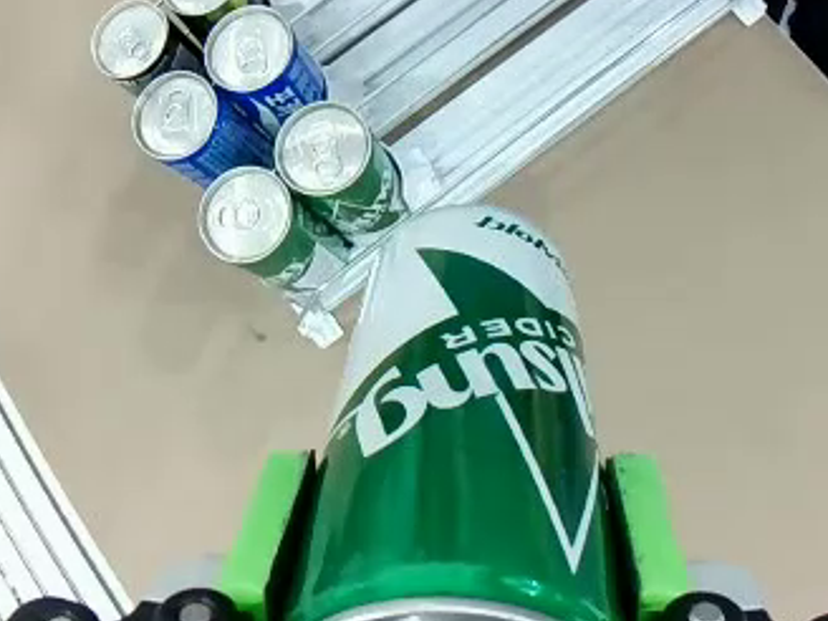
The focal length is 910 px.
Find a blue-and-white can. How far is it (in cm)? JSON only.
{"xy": [256, 61], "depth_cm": 48.1}
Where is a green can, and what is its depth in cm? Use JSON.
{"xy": [334, 162], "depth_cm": 46.5}
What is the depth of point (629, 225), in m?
0.579
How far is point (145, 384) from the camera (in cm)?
60.4
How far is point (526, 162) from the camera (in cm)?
59.2
